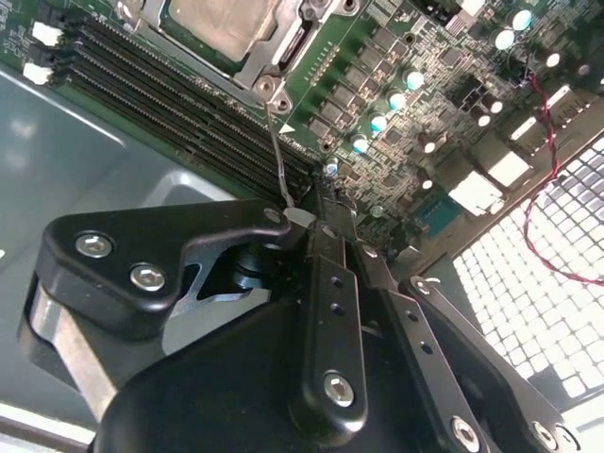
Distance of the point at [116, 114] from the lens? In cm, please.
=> 20.0 centimetres.
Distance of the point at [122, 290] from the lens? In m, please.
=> Close to 0.064 metres.
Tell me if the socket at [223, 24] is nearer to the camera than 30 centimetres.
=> Yes
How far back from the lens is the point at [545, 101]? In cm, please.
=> It's 15.8 centimetres away.
